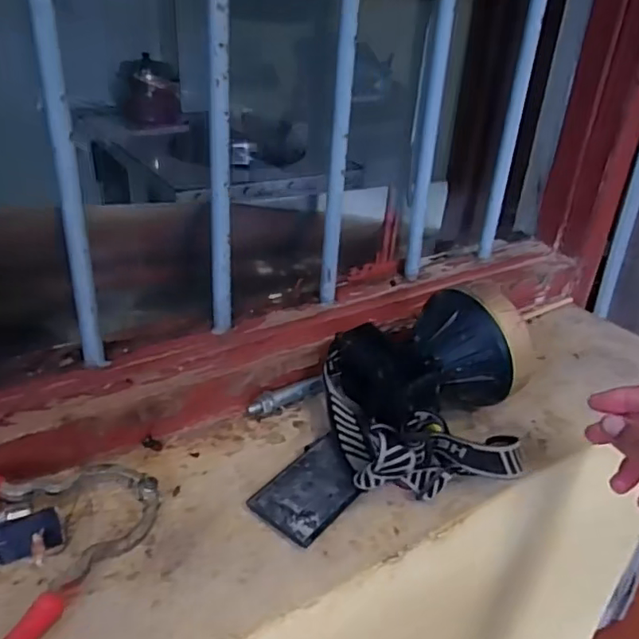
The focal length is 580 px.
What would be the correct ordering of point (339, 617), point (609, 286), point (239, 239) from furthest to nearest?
point (609, 286), point (239, 239), point (339, 617)

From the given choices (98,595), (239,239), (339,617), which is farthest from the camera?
(239,239)

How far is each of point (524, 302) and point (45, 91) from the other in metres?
0.493

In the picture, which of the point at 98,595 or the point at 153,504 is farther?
the point at 153,504

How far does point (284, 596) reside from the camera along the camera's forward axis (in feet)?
1.075

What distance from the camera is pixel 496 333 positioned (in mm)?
424

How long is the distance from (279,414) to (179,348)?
9.5 centimetres

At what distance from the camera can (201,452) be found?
0.420 metres

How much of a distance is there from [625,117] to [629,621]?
1.200 meters

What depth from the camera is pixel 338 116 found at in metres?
0.443

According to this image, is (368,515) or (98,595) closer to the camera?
(98,595)

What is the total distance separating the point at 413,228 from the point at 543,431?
21.5cm

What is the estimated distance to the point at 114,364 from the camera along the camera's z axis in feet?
1.406

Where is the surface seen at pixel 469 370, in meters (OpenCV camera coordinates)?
(0.111, 0.038, 0.429)

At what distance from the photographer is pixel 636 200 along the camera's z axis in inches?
25.60

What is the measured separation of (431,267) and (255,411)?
263 millimetres

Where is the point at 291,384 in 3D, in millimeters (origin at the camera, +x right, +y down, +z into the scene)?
(-23, 54, 482)

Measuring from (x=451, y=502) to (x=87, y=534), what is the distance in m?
0.235

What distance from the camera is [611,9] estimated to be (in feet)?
1.821

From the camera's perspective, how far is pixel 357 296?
1.759ft

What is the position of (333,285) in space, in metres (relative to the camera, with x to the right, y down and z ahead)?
(0.012, -0.030, 0.514)

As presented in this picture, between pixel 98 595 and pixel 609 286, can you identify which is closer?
pixel 98 595

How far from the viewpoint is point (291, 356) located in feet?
1.546
